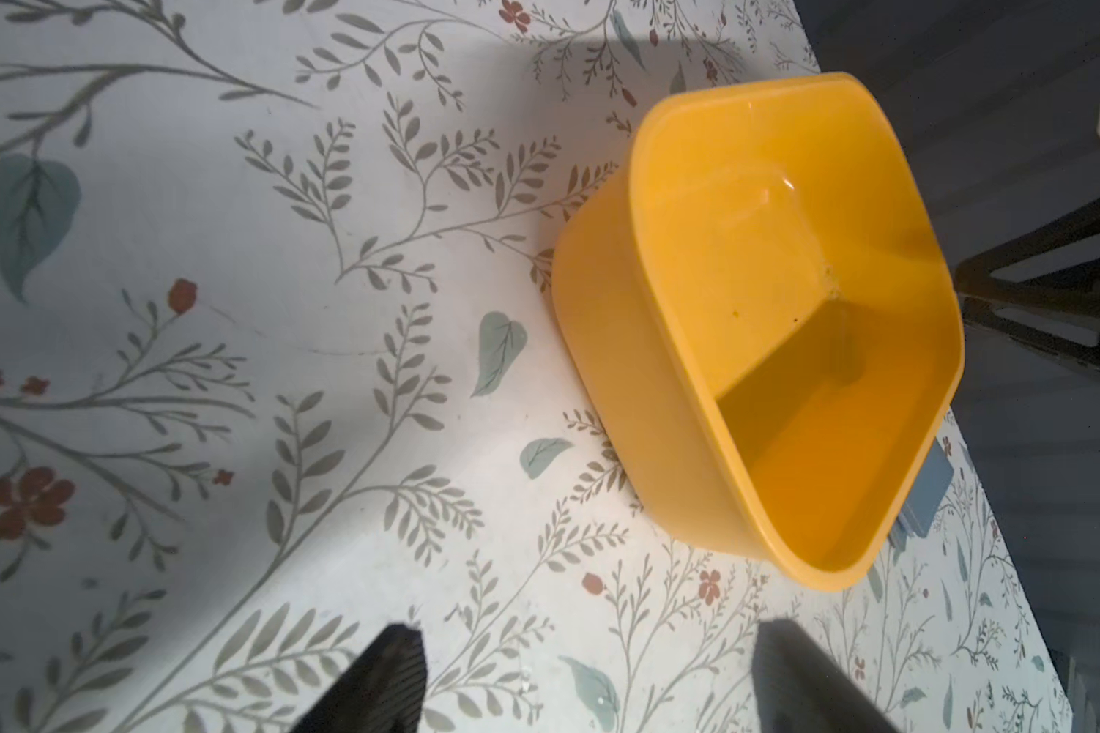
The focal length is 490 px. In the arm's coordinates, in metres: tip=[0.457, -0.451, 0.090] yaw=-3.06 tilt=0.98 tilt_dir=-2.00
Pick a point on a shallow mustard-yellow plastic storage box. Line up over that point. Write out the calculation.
Shallow mustard-yellow plastic storage box: at (757, 310)
Where the gripper would land: (450, 613)
Offset right in the picture ≈ 0.162 m
Offset up in the picture ≈ 0.135 m
Picture right, in the arm's axes = (cos(yaw), sin(yaw)) = (cos(-3.06), sin(-3.06)) = (-0.997, -0.082)
Picture up, in the arm's axes = (-sin(yaw), cos(yaw)) = (0.082, -0.997)
Move = offset right × picture right + offset up × picture up = 0.162 × (-0.997, -0.082) + 0.135 × (0.082, -0.997) = (-0.150, -0.148) m
New position = tip + move = (0.457, -0.451) + (-0.150, -0.148) = (0.307, -0.599) m
Distance to move = √((-0.150)² + (-0.148)²) = 0.211 m
Lined up already (within 0.02 m)? 0.211 ≥ 0.02, so no
